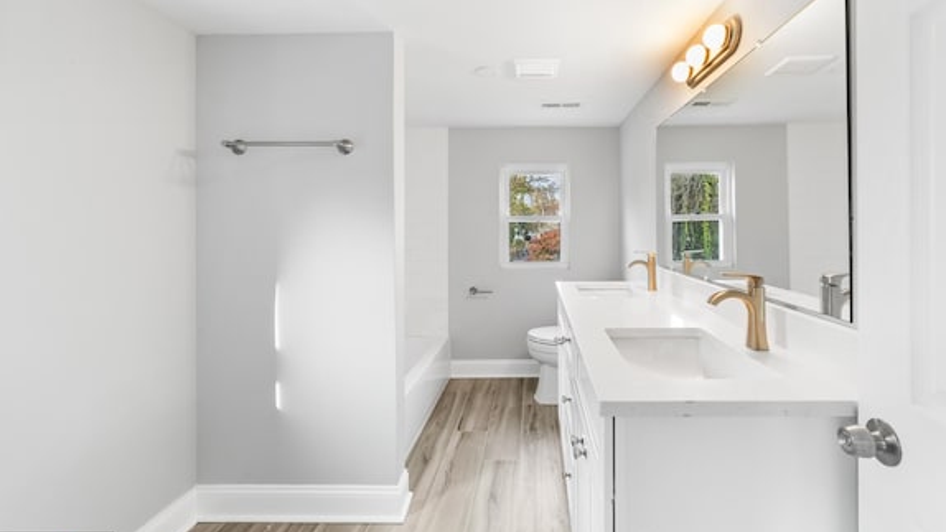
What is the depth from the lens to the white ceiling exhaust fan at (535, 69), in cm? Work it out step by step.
Opposite edges: (512, 69), (559, 69)
Physical span across the line of sight: about 24.8 cm
Span in pixels = 559 - 512 = 47 px
Focal length: about 510 px
Distance = focal length * physical span / span in pixels = 510 * 24.8 / 47 = 269.1 cm
